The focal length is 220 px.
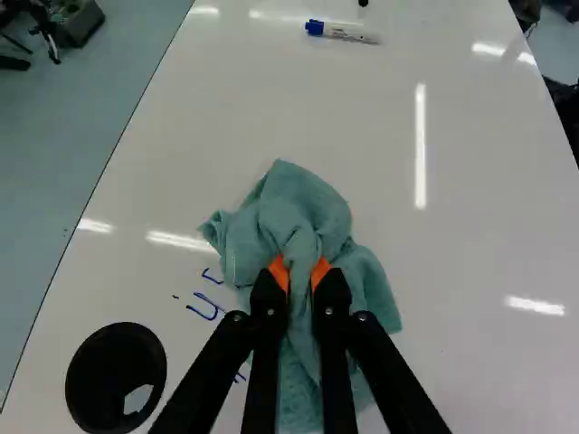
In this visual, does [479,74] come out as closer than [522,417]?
No

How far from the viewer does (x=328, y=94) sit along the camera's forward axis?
0.987 ft

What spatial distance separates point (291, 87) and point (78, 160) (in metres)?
1.342

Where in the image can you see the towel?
(303, 212)

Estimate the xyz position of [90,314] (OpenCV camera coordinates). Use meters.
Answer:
(-0.197, 0.083, 0.200)

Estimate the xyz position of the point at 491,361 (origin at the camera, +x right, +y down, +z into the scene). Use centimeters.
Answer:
(18.1, 12.6, 19.7)

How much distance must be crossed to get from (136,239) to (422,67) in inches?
17.84

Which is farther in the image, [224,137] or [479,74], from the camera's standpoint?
[479,74]

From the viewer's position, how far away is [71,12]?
4.269ft

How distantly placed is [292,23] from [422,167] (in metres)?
0.322

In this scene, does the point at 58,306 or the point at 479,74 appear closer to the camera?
the point at 58,306

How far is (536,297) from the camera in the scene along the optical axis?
217 millimetres

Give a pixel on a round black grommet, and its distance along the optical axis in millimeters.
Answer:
(116, 378), 182 millimeters

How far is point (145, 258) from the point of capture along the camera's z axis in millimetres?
219

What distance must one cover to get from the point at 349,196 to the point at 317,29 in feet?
0.952

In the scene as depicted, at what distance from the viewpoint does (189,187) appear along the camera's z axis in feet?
0.811

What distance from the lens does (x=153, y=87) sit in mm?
298

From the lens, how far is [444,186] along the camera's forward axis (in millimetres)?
257

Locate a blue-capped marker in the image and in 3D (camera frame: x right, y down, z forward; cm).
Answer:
(343, 31), at (7.1, -30.8, 33.5)

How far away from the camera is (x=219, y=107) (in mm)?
288
